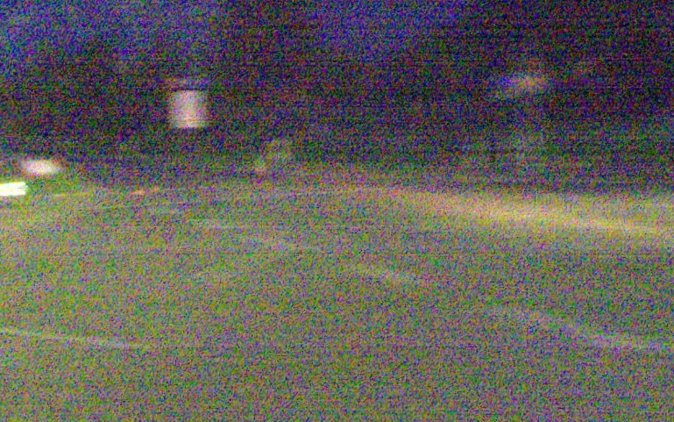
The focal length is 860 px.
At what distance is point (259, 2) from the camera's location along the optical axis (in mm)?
46244

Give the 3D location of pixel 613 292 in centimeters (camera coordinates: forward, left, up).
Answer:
(764, -249, -70)

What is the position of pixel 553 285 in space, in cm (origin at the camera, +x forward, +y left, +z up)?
(804, -205, -67)

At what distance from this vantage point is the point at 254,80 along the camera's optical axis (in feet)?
155

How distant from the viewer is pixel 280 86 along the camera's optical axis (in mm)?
49906

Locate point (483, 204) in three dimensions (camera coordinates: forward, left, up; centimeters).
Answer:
(1668, -288, 12)

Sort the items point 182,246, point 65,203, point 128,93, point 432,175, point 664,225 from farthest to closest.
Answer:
1. point 128,93
2. point 432,175
3. point 65,203
4. point 664,225
5. point 182,246

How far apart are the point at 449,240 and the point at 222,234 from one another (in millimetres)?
3446

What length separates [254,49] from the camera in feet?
159

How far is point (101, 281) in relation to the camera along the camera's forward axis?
913 centimetres

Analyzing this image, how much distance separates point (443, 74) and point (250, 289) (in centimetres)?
3247

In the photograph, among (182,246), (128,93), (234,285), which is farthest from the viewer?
(128,93)

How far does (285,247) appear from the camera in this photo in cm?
1122

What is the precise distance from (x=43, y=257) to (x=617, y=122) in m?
26.8

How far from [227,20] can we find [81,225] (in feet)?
112

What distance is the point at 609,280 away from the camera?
830cm

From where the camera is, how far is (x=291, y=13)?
46171 millimetres

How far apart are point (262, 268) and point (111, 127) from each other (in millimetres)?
73401

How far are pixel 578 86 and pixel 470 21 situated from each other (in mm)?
6319

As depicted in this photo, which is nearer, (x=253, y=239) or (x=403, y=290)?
(x=403, y=290)

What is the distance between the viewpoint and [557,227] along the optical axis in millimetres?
12692

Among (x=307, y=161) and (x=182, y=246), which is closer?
(x=182, y=246)

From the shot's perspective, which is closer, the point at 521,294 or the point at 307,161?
the point at 521,294
